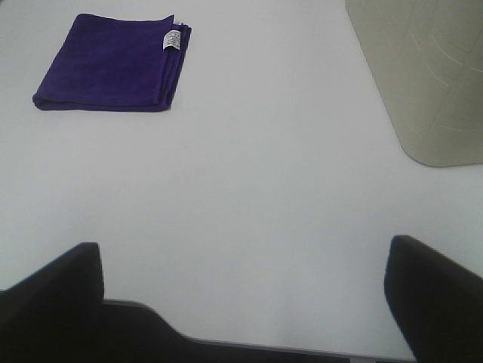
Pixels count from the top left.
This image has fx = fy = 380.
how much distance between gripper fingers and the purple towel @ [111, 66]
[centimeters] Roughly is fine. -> Around 43cm
